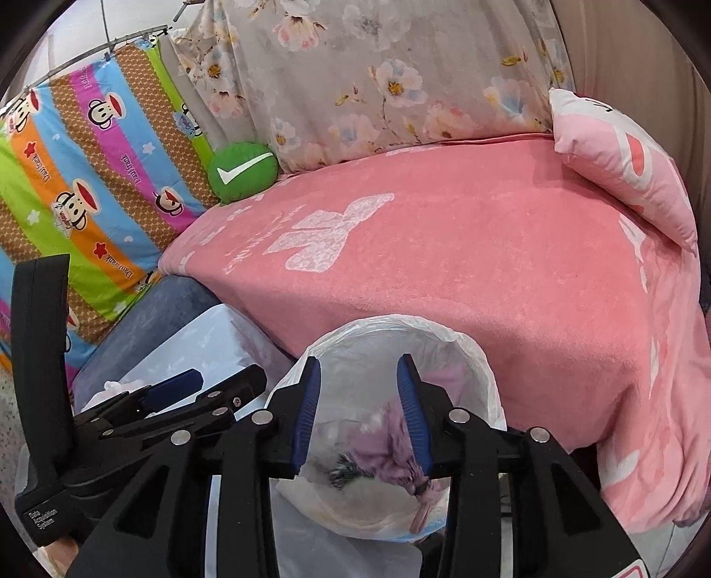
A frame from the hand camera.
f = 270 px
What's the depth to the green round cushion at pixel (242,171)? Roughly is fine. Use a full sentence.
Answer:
The estimated depth of the green round cushion at pixel (242,171) from the camera is 1.09 metres.
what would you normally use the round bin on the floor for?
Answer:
it's normally used for holding rubbish until it gets thrown out.
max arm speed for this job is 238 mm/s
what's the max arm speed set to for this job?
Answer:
238 mm/s
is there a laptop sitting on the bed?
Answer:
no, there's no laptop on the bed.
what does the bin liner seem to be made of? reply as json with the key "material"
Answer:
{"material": "plastic"}
